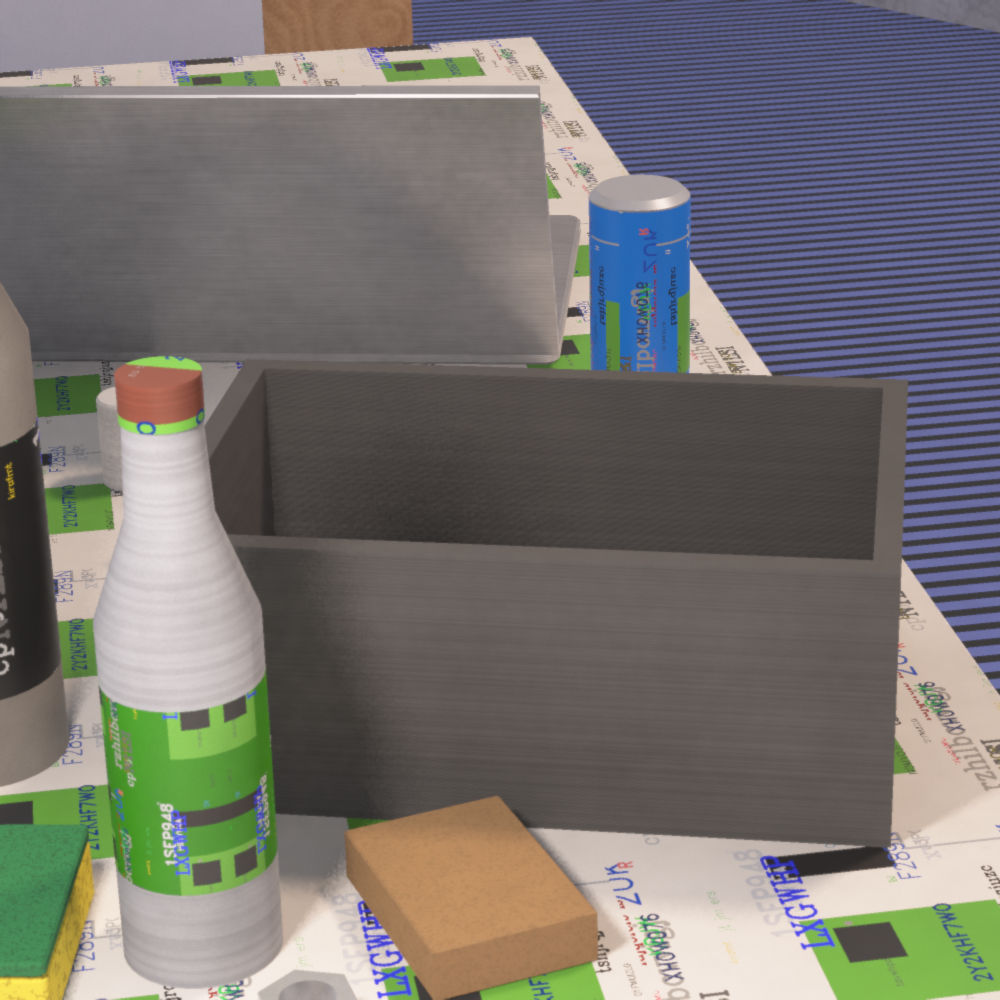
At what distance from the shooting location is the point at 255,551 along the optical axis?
42.64 inches

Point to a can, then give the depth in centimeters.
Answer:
(639, 274), 143.7 centimeters

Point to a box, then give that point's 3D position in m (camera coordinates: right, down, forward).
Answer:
[470,897], at (-0.011, 0.148, 1.029)

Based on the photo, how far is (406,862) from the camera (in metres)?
1.052

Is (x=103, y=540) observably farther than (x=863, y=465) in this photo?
Yes

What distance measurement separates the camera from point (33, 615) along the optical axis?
3.744ft

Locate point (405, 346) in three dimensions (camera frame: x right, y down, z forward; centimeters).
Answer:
(-5.4, -8.8, 158.1)

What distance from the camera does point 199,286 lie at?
1545 mm

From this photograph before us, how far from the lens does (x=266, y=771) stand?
1.005 m

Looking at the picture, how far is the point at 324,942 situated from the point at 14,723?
187 mm

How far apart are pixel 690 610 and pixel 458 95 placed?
0.429 meters

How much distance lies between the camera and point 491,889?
1.033 m

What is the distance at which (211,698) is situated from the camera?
0.972 metres

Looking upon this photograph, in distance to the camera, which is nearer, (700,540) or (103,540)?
(700,540)

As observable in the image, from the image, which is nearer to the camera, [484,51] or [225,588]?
[225,588]

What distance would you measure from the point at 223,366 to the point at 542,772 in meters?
0.553

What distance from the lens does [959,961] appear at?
1.021 metres

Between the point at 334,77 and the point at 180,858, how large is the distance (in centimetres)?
125.4

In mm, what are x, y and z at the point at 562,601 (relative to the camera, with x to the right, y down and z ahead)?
(24, 39, 1072)
